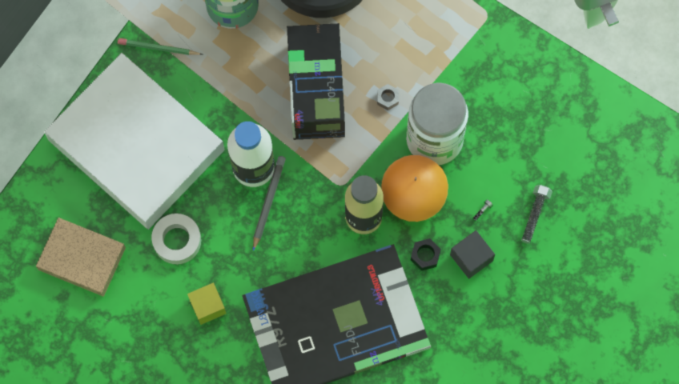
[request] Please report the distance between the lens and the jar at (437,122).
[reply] 2.25 meters.
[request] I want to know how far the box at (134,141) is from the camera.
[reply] 2.34 meters.
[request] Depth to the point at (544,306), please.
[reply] 2.32 meters.
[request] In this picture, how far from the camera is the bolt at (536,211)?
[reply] 2.34 meters.
